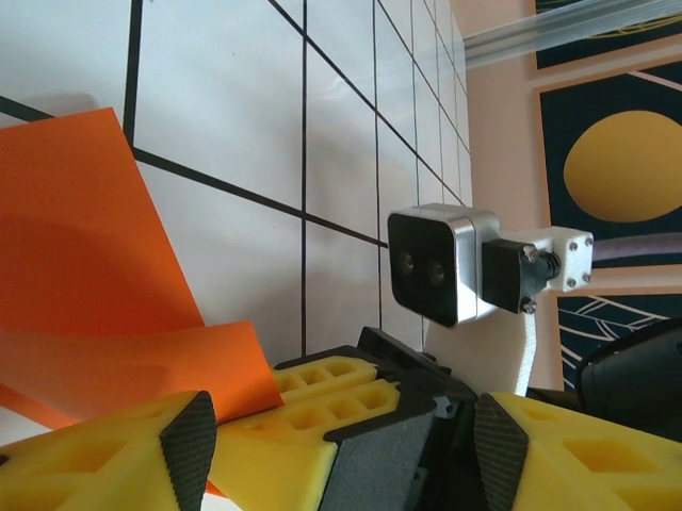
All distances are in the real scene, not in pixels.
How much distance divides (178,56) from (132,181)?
6.0 centimetres

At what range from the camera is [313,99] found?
0.761 ft

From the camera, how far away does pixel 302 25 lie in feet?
0.739

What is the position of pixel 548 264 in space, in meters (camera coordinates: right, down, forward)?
(0.072, 0.002, 0.144)

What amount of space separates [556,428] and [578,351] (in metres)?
0.673

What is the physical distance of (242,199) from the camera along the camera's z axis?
0.567ft

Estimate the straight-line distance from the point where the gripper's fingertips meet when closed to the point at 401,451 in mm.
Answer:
48

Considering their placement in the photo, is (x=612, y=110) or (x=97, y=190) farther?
(x=612, y=110)

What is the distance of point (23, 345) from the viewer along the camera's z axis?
0.319 feet

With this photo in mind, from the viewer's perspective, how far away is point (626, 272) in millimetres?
634

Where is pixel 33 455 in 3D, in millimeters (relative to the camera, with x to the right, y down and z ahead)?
(-48, 31, 65)

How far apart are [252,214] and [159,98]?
57mm

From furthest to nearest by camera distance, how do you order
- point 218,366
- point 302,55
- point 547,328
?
point 547,328 > point 302,55 > point 218,366

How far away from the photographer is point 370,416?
0.131 meters

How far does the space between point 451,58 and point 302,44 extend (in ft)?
1.462

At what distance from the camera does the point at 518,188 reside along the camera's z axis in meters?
0.710

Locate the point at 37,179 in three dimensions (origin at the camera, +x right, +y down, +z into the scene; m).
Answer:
(-0.072, -0.019, 0.099)

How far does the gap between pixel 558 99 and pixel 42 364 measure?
80.3 cm

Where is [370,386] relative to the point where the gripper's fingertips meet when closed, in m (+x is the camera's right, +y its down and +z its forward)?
(0.010, 0.011, 0.054)

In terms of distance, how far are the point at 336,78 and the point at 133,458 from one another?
0.242m

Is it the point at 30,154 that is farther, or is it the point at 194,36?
the point at 194,36

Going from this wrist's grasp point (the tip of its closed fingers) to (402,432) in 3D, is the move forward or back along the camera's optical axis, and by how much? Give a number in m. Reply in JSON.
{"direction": "forward", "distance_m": 0.035}

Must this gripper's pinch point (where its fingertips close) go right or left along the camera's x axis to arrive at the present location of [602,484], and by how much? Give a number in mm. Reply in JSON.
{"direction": "right", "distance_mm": 35}

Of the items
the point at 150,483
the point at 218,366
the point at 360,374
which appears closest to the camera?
the point at 150,483

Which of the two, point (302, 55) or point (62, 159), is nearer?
point (62, 159)

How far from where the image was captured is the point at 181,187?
14.5 centimetres

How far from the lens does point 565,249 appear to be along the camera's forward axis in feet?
0.476
